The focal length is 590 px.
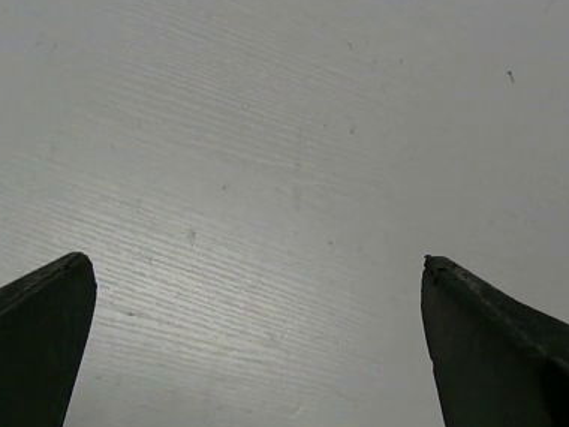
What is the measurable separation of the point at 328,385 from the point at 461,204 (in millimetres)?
145

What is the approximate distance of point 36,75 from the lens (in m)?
0.307

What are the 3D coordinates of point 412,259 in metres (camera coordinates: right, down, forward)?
(0.076, 0.028, 0.352)

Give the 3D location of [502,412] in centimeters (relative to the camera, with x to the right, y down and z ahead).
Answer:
(3.6, 3.3, 9.7)

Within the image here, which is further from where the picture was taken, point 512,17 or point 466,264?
point 512,17

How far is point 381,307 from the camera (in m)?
0.337

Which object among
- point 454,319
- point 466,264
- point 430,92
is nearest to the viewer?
point 454,319

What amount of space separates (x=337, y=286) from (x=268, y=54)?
0.146 metres

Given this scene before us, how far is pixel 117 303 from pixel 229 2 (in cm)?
19.4

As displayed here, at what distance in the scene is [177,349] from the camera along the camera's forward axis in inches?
11.58

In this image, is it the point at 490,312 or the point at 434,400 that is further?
the point at 434,400

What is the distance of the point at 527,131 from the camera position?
1.347 feet

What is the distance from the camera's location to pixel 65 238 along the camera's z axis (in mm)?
290

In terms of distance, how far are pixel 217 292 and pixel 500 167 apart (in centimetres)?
21.2

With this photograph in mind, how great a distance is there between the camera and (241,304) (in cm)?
31.1

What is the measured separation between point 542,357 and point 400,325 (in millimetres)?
261

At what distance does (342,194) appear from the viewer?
0.349 m

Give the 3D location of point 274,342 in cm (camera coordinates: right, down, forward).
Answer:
(-0.5, 6.8, 31.2)

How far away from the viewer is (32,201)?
11.41 inches

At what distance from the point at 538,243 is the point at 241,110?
8.35 inches

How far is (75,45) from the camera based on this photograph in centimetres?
31.9

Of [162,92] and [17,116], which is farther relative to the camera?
[162,92]

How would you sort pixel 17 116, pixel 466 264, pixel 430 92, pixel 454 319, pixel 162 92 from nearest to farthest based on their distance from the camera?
pixel 454 319 → pixel 17 116 → pixel 162 92 → pixel 466 264 → pixel 430 92
